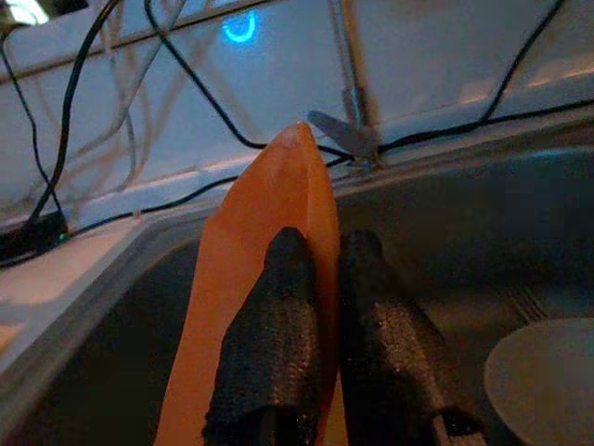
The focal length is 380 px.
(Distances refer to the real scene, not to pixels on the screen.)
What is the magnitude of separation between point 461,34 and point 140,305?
1.448 ft

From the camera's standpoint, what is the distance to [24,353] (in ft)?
0.816

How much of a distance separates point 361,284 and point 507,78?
46.2 cm

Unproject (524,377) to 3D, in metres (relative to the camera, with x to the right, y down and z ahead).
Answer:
(0.187, 0.133, 0.303)

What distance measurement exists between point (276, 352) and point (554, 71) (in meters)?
0.520

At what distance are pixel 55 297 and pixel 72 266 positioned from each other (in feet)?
0.233

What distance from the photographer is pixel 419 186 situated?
15.39 inches

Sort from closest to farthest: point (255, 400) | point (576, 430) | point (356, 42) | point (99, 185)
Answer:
point (255, 400)
point (576, 430)
point (356, 42)
point (99, 185)

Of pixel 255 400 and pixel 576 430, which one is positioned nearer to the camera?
pixel 255 400

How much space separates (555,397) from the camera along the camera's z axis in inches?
11.14

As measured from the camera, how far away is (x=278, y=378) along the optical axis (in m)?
0.056

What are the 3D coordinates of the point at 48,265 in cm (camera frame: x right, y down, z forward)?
(-28.1, 5.4, 41.2)

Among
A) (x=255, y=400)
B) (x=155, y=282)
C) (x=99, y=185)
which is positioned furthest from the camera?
(x=99, y=185)

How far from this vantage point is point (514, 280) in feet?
1.310

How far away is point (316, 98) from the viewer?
1.461 ft

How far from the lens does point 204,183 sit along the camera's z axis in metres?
0.485

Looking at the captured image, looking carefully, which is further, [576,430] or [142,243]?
[142,243]

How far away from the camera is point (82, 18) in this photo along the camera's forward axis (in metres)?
0.391

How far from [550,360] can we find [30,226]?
1.920ft

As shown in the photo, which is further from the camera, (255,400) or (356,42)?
(356,42)

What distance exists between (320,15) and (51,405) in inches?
16.64

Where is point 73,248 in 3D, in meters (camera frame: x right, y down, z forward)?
(-0.270, 0.038, 0.440)

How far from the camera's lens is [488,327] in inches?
15.30
